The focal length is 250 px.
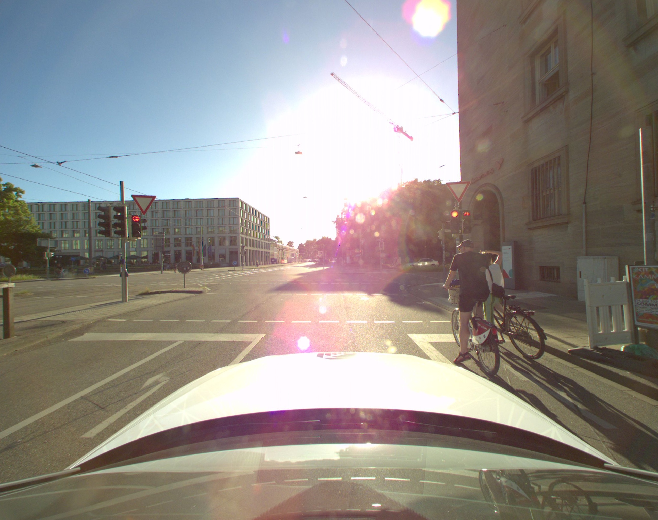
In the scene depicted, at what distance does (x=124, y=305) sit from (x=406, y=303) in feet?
32.2

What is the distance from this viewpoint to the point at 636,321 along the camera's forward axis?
11.8ft

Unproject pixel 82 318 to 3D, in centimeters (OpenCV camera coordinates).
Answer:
(-675, 159, 663)

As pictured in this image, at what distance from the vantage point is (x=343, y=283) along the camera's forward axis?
53.6 feet

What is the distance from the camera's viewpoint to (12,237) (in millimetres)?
35938

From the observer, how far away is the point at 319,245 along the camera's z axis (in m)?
77.0

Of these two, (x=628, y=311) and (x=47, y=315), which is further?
(x=47, y=315)

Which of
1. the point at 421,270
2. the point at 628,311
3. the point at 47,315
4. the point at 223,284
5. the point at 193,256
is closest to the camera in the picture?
the point at 628,311

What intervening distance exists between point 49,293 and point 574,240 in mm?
23529

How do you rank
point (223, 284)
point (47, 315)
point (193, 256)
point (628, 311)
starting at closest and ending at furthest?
point (628, 311), point (47, 315), point (223, 284), point (193, 256)

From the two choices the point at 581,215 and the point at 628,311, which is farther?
the point at 581,215

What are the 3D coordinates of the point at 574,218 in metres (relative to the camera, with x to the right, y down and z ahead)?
(7.49, -1.23, 7.66)

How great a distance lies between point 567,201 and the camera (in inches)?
309

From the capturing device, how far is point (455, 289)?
3.94 meters

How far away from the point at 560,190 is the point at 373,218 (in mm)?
39224

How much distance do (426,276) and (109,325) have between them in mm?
19360

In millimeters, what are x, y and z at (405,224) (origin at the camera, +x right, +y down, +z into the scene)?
(11985, -5679, 41386)

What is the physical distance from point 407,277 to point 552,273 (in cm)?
1107

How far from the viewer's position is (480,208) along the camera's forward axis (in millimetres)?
13417

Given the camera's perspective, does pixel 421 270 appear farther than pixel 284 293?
Yes

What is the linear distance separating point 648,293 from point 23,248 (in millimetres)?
62781

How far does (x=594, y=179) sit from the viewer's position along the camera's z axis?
707cm

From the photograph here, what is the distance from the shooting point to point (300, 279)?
1973 cm
